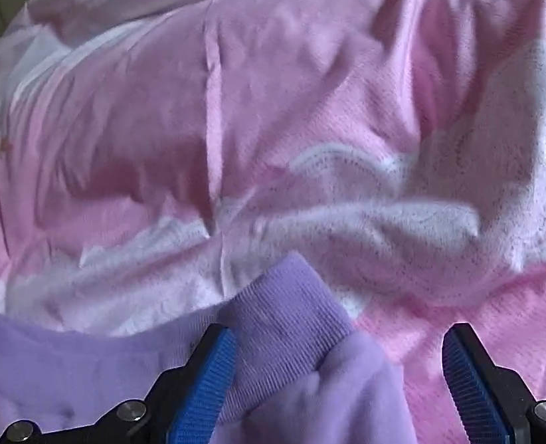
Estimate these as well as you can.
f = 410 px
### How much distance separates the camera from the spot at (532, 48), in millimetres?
188mm

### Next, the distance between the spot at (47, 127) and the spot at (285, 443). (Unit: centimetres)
44.9cm

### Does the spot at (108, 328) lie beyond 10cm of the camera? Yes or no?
yes

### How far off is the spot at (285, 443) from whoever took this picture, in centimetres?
15.7cm

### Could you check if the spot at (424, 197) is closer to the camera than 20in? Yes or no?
yes

